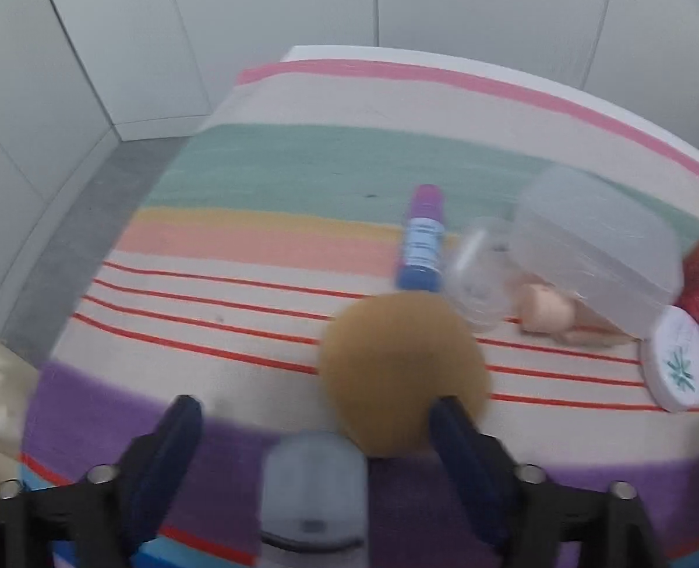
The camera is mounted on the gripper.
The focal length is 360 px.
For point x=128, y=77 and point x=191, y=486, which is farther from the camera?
point x=128, y=77
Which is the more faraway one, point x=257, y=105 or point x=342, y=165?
point x=257, y=105
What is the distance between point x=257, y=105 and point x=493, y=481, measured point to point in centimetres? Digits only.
27.0
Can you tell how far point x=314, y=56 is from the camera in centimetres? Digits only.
29.0
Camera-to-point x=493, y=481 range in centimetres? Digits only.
7.0
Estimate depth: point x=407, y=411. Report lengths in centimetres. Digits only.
11.3
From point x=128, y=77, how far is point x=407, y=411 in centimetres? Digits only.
112.5
